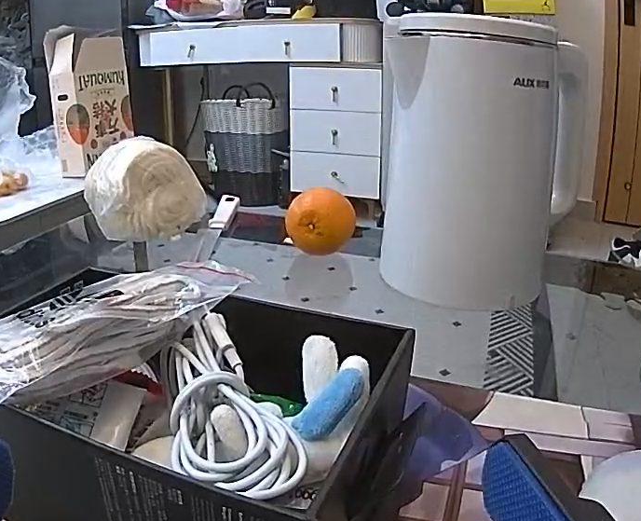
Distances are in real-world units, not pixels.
how far away is the spot at pixel (32, 124) from the spot at pixel (116, 69)
Around 0.250 metres.
whats closer to the camera the spot at pixel (291, 487) or the spot at pixel (32, 124)
Should be the spot at pixel (291, 487).
How far is it from the spot at pixel (107, 315) over to the spot at pixel (361, 335)?
~0.105 metres
How far away from the viewer does the spot at pixel (361, 335) sit?
I'd estimate 0.243 metres.
the spot at pixel (48, 164) or the spot at pixel (107, 315) nearer to camera
The spot at pixel (107, 315) is closer to the camera.
What is the distance between the spot at pixel (48, 164) and the spot at pixel (291, 487), measured point to point?
My estimate is 1.305 metres.
Which object lies further away from the lens, the spot at pixel (305, 515) or the spot at pixel (116, 69)?
The spot at pixel (116, 69) is the more distant one.
